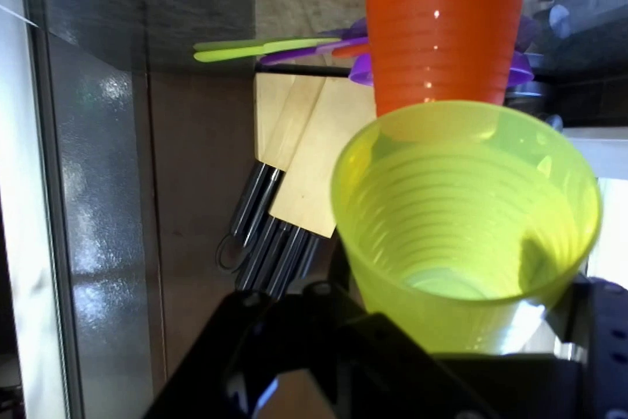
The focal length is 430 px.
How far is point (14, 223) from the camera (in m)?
0.64
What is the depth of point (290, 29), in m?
0.35
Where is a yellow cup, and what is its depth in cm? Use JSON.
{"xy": [466, 204], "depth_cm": 17.7}
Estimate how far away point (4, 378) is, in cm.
246.3
